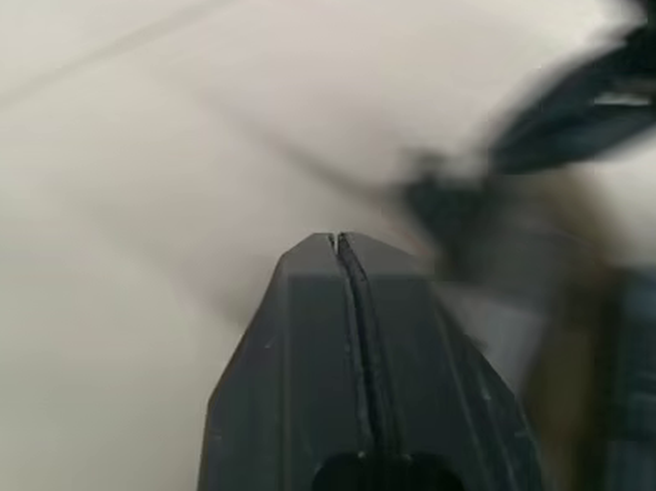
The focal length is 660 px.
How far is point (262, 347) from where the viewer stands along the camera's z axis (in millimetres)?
68

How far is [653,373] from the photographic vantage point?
0.770 feet

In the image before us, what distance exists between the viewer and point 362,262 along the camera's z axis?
0.258 feet

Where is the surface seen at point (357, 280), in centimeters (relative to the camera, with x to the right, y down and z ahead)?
(0.3, 0.4, 7.5)

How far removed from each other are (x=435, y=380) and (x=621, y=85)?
19.3 cm

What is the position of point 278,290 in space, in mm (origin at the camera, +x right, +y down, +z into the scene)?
(-6, 5, 74)

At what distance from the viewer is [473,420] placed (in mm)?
63

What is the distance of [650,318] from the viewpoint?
0.830 ft

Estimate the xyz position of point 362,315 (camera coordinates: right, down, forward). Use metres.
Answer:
(0.003, 0.007, 0.070)

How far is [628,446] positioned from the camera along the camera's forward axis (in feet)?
0.679

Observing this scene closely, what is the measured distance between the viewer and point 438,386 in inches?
2.53

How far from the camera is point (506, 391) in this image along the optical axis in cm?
6.8

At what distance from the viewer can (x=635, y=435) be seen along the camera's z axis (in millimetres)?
211
